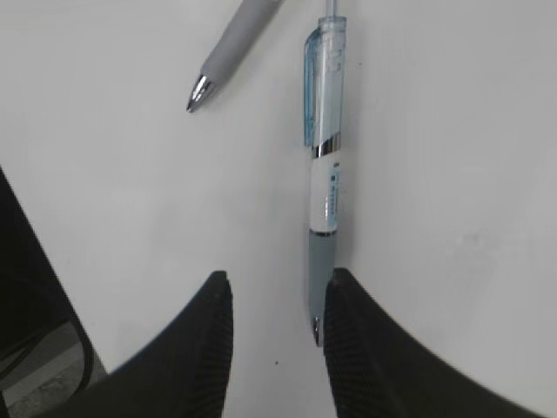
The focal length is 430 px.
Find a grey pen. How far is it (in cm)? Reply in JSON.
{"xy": [232, 56], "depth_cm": 16.9}
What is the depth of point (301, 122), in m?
0.181
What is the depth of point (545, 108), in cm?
17.2
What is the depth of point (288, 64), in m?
0.176
